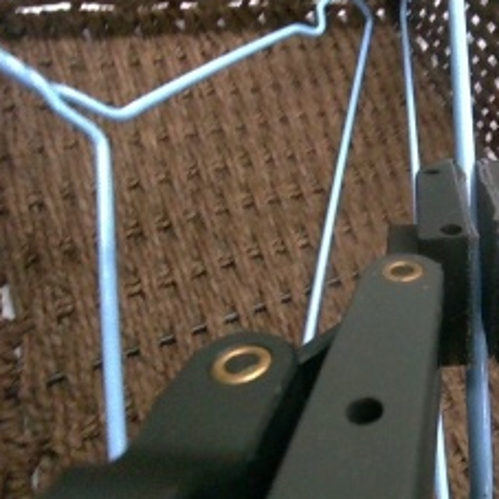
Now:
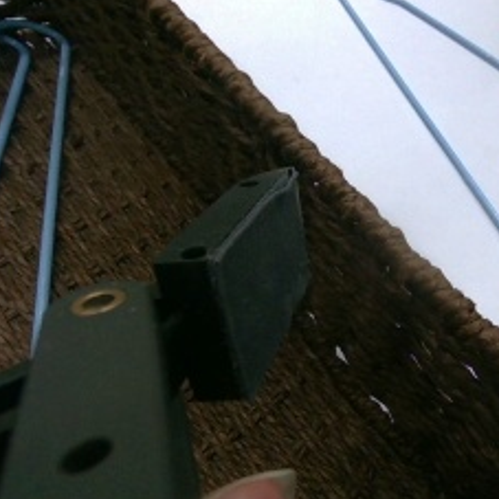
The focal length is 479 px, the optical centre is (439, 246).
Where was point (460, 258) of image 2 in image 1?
out of view
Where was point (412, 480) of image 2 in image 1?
out of view
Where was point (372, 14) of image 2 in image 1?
out of view
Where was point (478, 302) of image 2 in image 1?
out of view
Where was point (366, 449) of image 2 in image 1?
out of view
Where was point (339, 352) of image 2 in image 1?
out of view
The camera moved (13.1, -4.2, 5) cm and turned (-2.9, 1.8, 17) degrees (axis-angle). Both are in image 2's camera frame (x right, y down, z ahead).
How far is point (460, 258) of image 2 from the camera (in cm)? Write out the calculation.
Match in image 1: out of view, so can't triangulate
Depth ≈ 27.6 cm
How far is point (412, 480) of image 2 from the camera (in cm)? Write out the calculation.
Match in image 1: out of view, so can't triangulate
Depth ≈ 20.3 cm
